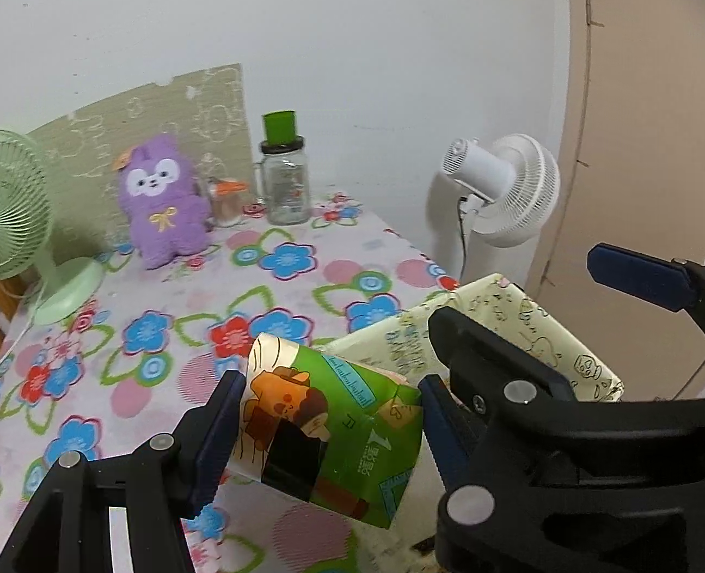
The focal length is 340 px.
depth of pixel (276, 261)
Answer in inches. 18.5 in
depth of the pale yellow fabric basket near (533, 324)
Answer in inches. 9.5 in
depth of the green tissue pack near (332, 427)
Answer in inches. 4.1 in
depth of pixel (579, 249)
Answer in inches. 40.4 in
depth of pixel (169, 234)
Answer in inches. 18.0 in
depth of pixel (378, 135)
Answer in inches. 27.4 in
